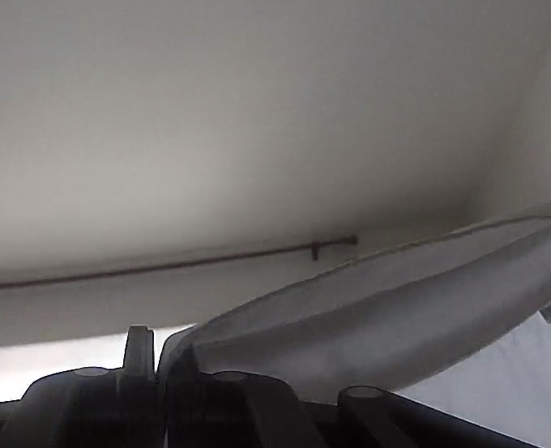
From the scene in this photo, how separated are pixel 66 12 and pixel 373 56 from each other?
1048 millimetres

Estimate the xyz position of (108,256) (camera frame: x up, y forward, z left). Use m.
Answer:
(-0.146, 2.626, 0.734)

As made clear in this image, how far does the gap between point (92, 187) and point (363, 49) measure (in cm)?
113.1

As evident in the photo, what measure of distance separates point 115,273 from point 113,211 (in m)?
0.420

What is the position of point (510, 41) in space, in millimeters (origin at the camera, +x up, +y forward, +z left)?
(679, 2156, -931)

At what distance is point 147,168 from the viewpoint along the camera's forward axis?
224.6 cm

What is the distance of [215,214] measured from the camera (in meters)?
2.553

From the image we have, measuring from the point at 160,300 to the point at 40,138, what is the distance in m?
0.966

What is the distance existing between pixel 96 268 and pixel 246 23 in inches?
54.38

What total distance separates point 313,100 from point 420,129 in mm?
534

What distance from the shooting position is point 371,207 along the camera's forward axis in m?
2.793

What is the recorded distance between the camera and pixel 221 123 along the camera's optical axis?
215.3 cm

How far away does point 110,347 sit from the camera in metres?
2.652

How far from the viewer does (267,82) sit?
2050mm

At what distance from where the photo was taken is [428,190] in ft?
9.186

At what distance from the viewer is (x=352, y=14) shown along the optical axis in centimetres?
190.3

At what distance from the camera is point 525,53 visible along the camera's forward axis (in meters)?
2.227

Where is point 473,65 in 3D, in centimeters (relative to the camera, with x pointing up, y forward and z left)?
(59.5, 221.5, -78.2)
